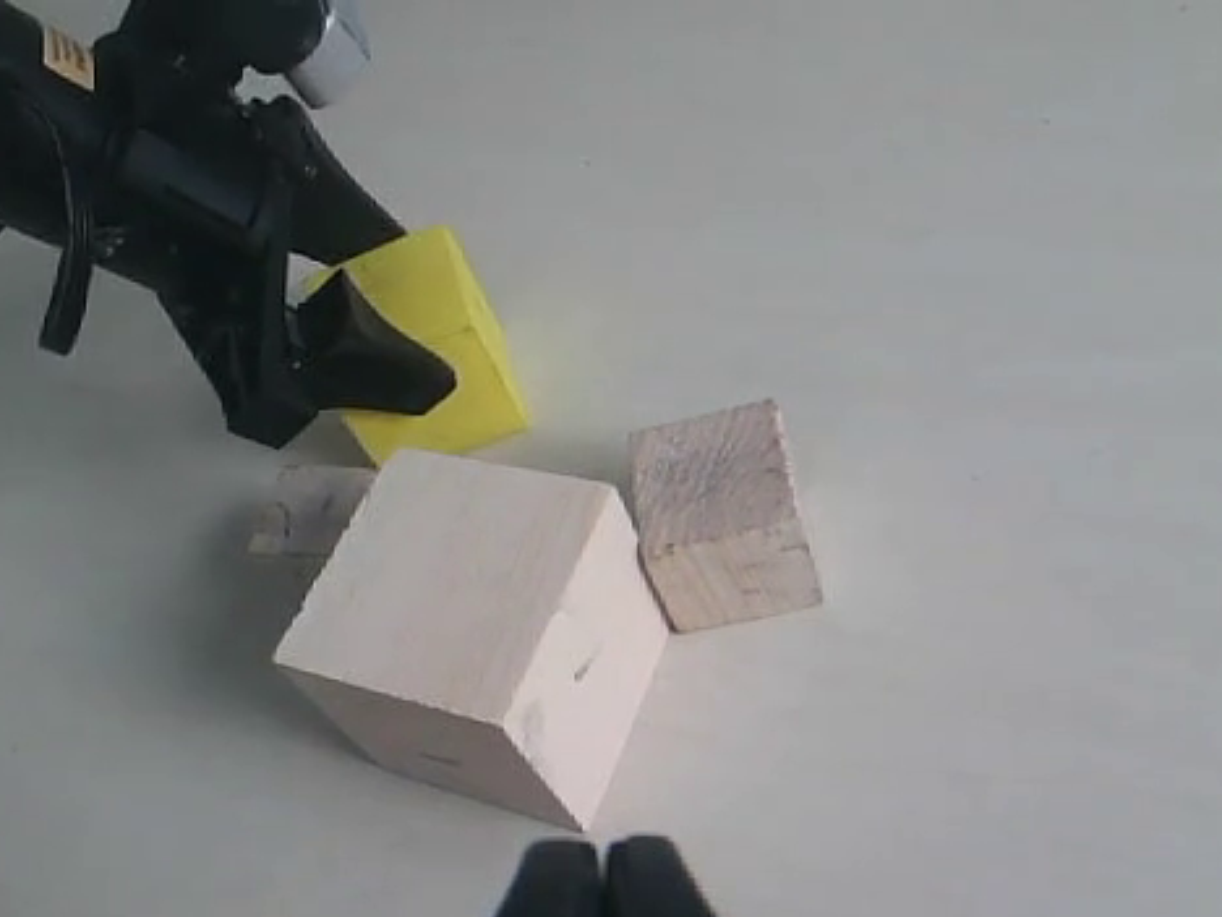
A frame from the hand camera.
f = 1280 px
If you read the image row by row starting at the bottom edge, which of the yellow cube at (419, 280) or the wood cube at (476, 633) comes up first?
the wood cube
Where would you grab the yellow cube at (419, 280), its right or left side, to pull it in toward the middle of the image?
right
